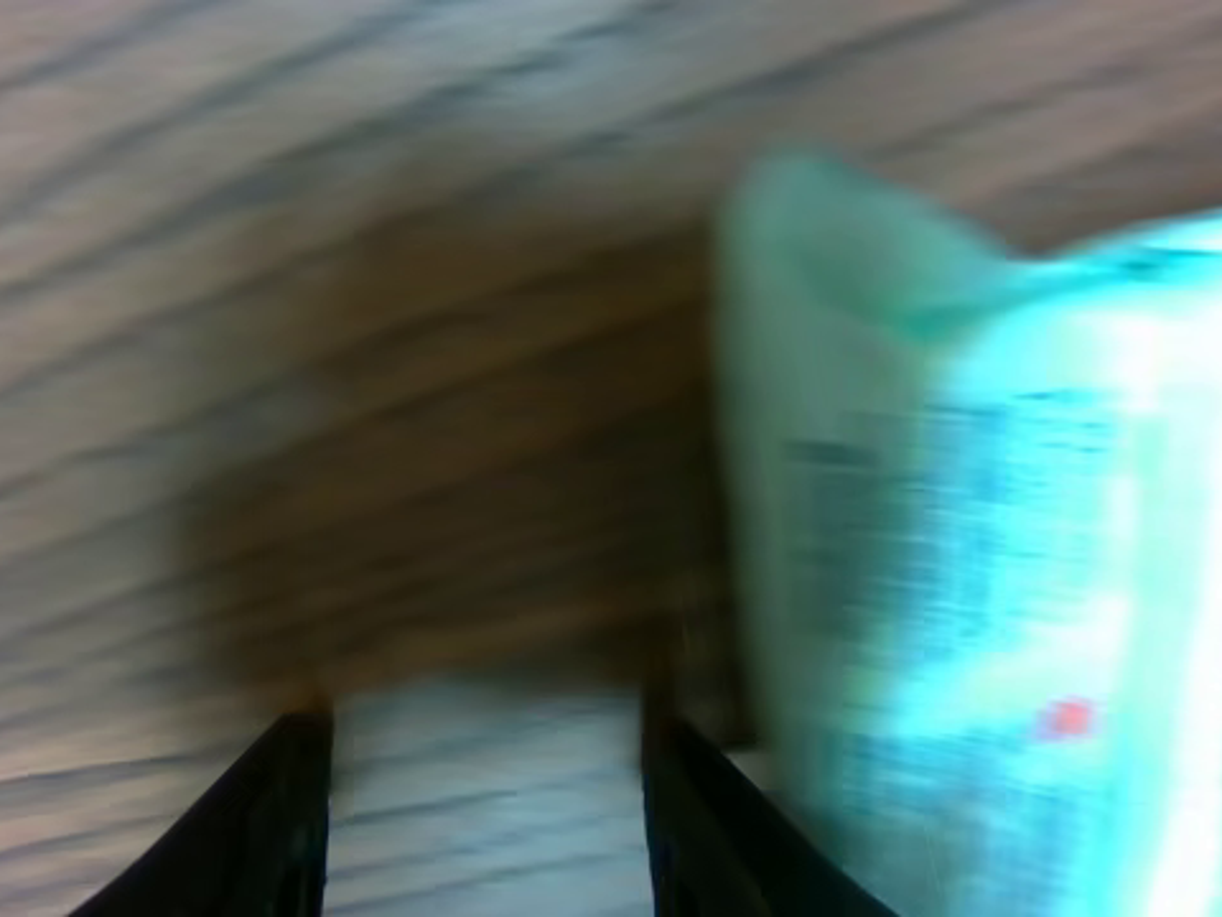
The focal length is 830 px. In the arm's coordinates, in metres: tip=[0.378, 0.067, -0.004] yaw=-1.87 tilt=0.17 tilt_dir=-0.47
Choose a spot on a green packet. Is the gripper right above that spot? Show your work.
Green packet: at (1029, 444)
Spot straight below the gripper: (507, 740)
Error right in the picture ≈ 0.056 m
Error up in the picture ≈ 0.037 m
Picture right, in the arm's axes = (cos(yaw), sin(yaw)) = (cos(-1.87), sin(-1.87)) = (-0.295, -0.956)
Picture up, in the arm's axes = (-sin(yaw), cos(yaw)) = (0.956, -0.295)
Move = error right × picture right + error up × picture up = 0.056 × (-0.295, -0.956) + 0.037 × (0.956, -0.295) = (0.019, -0.064) m
Goal = tip + move = (0.378, 0.067) + (0.019, -0.064) = (0.397, 0.003) m
Length of the move = √(0.019² + (-0.064)²) = 0.067 m
Lined up (within 0.02 m)? 0.067 ≥ 0.02, so no
